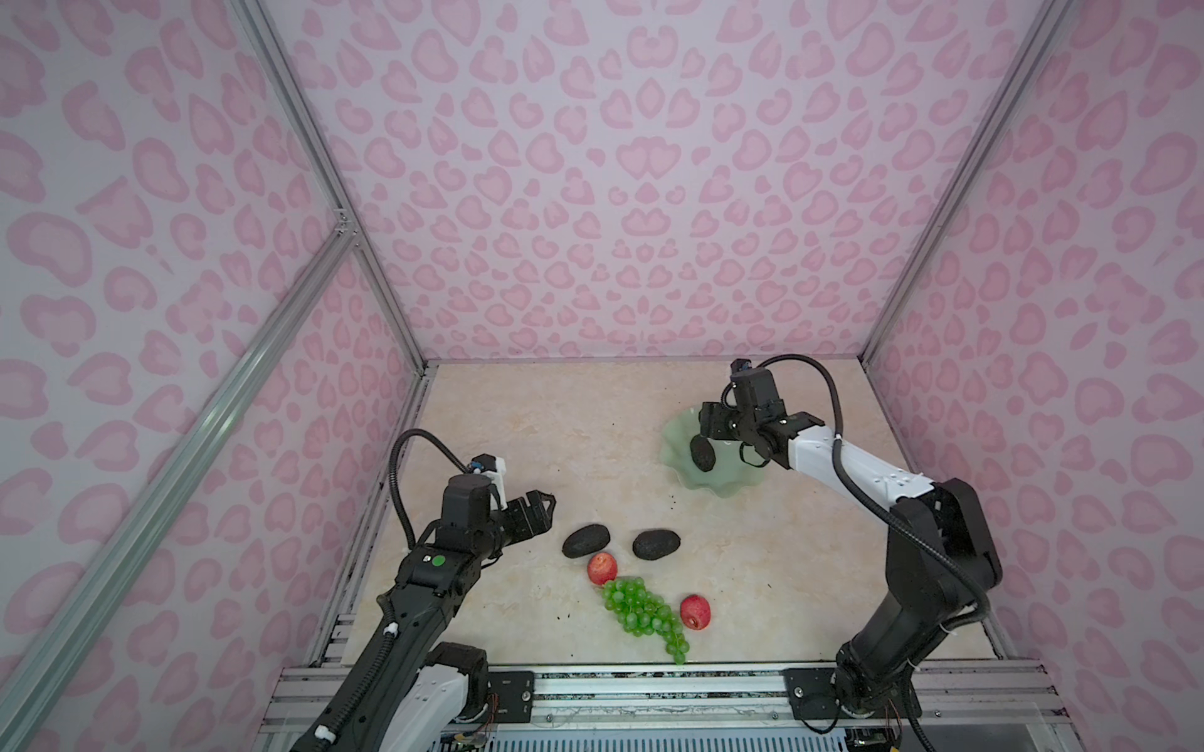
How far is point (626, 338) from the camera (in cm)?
122.2
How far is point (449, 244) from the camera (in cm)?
101.4
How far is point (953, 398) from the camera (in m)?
0.97
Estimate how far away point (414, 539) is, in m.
0.61
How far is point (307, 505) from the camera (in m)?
0.85
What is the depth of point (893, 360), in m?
1.17
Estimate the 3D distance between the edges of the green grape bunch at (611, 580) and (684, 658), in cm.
17.2
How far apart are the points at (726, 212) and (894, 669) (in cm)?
83.4
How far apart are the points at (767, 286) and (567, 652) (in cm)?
87.7
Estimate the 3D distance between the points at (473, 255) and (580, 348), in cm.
35.5
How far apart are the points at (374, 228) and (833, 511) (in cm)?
111.6
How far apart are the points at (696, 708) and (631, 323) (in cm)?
81.5
